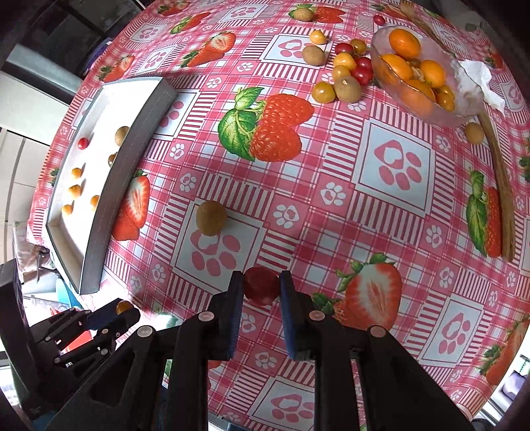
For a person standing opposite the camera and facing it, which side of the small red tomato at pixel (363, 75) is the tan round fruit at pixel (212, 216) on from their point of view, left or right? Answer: right
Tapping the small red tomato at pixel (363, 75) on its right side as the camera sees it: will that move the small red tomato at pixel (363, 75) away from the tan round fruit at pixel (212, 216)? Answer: no
